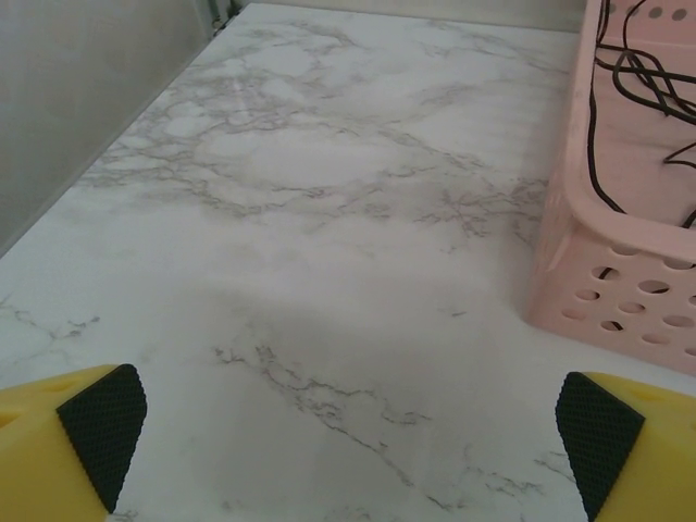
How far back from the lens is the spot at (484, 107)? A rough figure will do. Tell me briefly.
28 cm or so.
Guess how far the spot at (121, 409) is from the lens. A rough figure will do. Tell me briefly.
Maybe 9 cm.
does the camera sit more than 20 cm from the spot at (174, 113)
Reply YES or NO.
YES.
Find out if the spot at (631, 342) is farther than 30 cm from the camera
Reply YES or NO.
NO.
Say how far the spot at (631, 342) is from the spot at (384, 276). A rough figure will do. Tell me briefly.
Straight line: 11 cm.
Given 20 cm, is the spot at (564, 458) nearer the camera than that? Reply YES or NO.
YES.
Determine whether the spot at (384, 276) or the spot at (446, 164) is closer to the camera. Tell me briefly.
The spot at (384, 276), I think.
